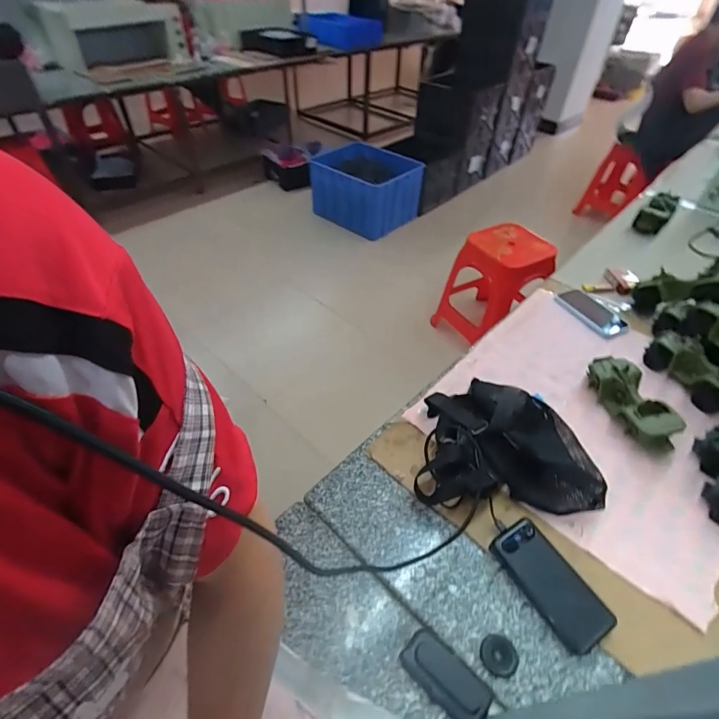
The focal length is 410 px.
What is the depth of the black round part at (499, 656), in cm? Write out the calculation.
Endpoints: (498, 634), (498, 678)
Actual span ≈ 5.4 cm
Span in the image = 678 - 634 = 44 px
Depth = focal length · actual span / span in the image = 410 · 5.4 / 44 = 50.3 cm
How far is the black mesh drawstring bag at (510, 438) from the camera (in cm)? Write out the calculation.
Endpoints: (414, 486), (607, 486)
Actual span ≈ 30.8 cm
Span in the image = 607 - 414 = 193 px
Depth = focal length · actual span / span in the image = 410 · 30.8 / 193 = 65.4 cm
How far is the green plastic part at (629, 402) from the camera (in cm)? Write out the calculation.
Endpoints: (593, 359), (673, 448)
Actual span ≈ 21.3 cm
Span in the image = √((673 - 593)² + (448 - 359)²) = 120 px
Depth = focal length · actual span / span in the image = 410 · 21.3 / 120 = 72.8 cm
